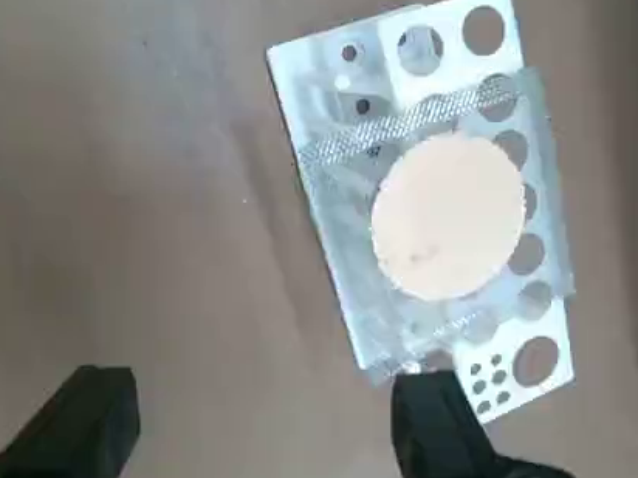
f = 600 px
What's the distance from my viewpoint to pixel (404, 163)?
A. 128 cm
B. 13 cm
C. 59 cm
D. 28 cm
D. 28 cm
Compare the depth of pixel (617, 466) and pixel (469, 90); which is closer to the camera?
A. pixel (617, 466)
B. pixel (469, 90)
B. pixel (469, 90)
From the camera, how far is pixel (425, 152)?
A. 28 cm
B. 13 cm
A. 28 cm
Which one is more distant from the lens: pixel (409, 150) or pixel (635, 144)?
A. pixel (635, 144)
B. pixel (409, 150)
A. pixel (635, 144)
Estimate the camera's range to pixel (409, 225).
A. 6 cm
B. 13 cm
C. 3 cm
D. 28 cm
D. 28 cm
